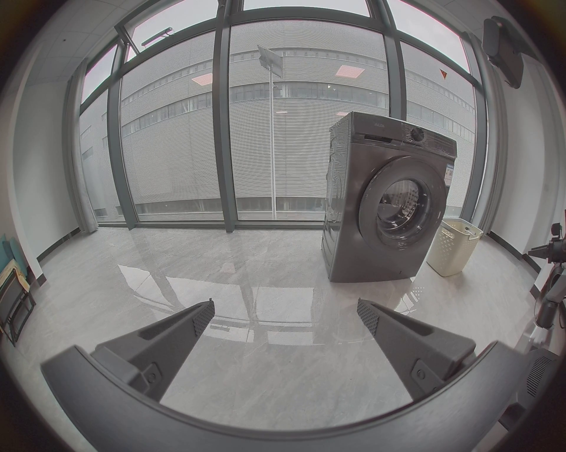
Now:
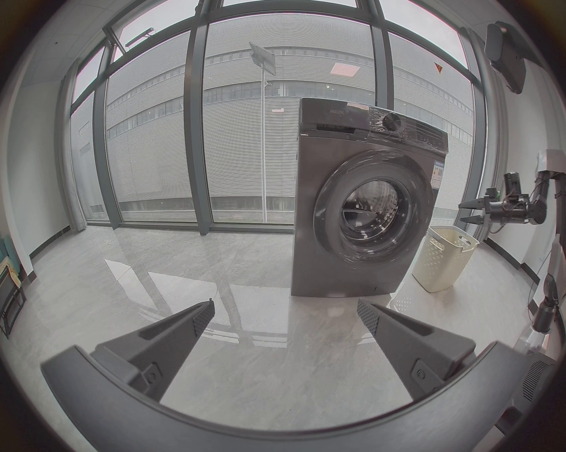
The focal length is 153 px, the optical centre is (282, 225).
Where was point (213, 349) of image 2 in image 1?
[268, 336]
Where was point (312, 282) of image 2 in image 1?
[349, 268]
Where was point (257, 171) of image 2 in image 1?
[283, 171]
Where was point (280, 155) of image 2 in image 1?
[305, 156]
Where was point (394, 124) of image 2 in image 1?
[419, 136]
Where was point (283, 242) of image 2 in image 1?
[309, 237]
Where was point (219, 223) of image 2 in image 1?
[244, 221]
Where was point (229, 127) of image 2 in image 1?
[256, 129]
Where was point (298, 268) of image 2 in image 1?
[340, 255]
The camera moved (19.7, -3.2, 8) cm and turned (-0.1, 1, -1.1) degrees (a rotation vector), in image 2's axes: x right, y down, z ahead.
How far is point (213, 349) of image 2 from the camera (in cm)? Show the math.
In image 1: (268, 336)
Lens distortion: too large to triangulate
Depth: about 47.0 cm
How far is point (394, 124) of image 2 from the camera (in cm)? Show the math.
In image 1: (419, 136)
Lens distortion: too large to triangulate
Depth: about 35.6 cm
